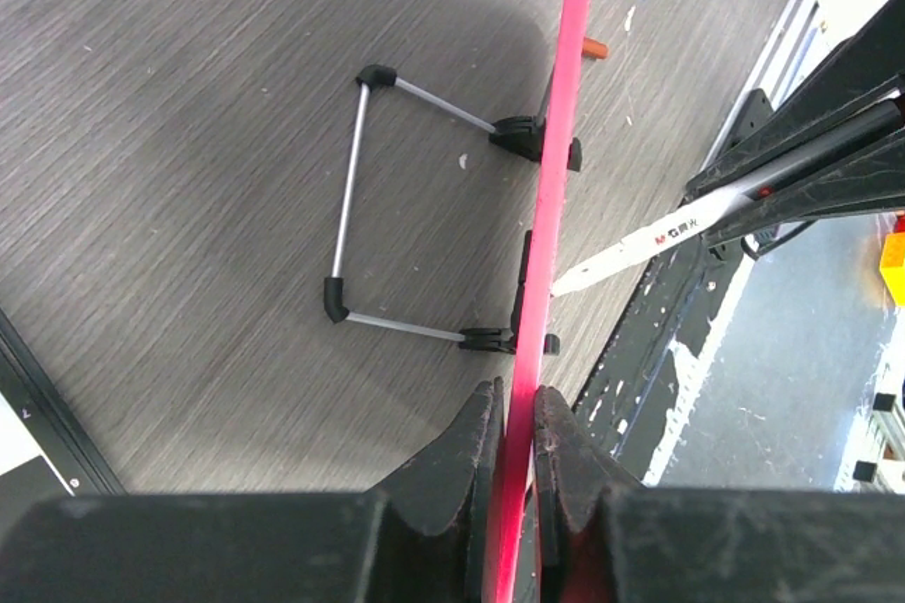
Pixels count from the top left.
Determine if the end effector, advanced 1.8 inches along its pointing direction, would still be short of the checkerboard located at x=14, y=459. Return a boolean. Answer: false
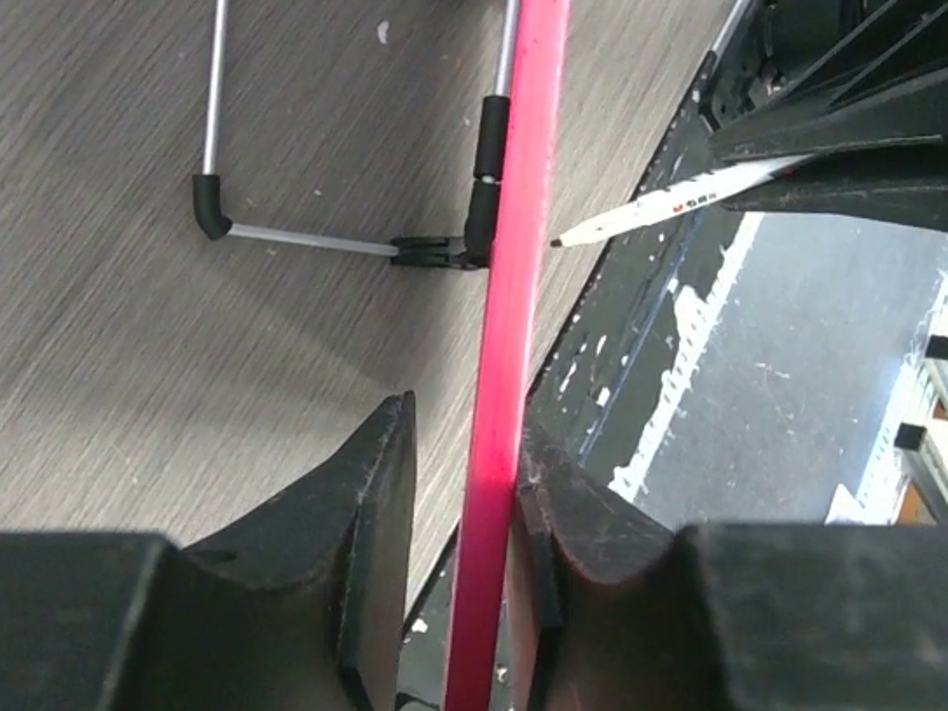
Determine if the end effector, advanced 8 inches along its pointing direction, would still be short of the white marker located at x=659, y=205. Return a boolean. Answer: false
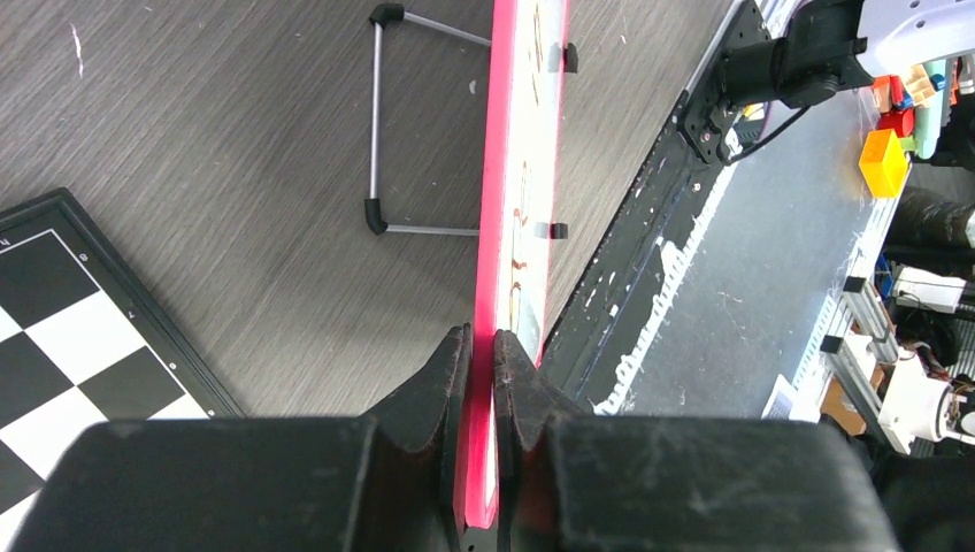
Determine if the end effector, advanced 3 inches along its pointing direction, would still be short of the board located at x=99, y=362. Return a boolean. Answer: false
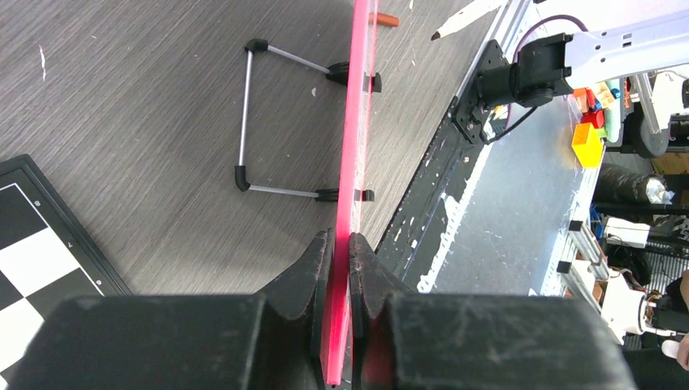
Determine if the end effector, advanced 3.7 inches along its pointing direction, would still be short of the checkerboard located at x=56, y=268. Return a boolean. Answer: false
